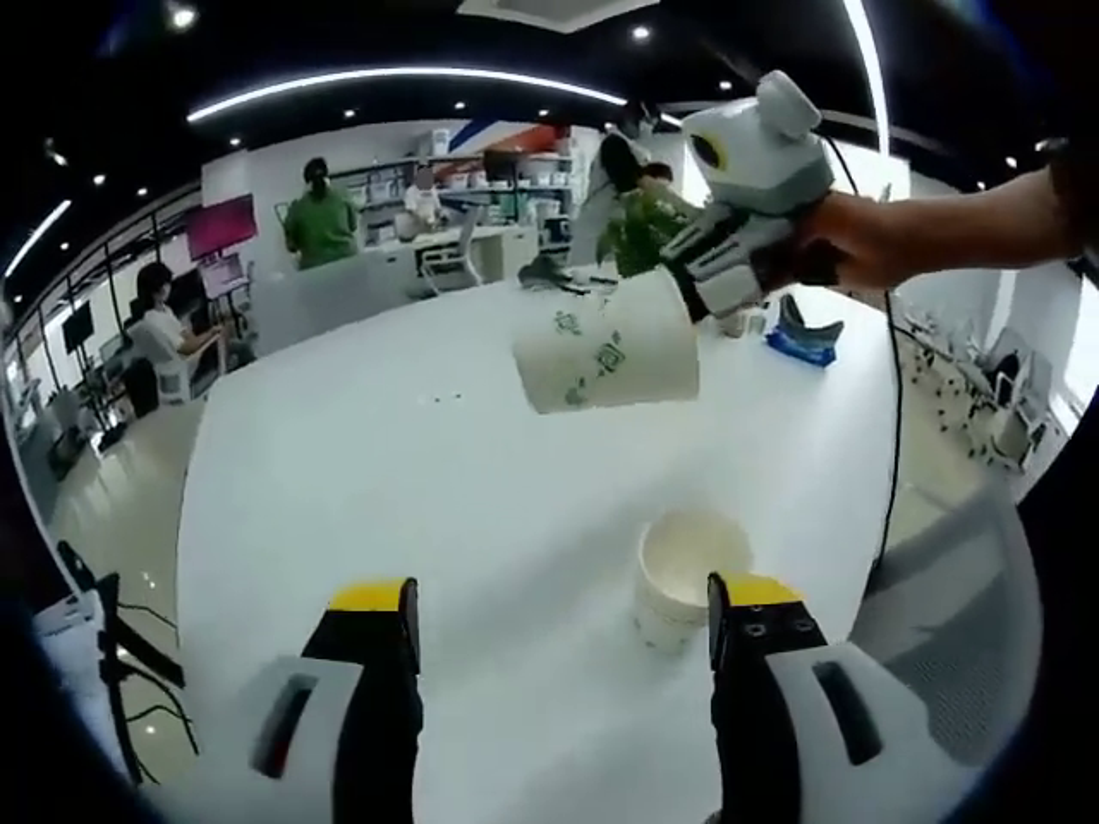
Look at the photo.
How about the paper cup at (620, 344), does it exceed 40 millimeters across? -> Yes
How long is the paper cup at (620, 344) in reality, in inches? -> 3.5 inches
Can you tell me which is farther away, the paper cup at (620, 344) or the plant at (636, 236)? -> The plant
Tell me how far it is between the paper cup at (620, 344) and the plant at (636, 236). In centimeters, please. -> 66.7 centimeters
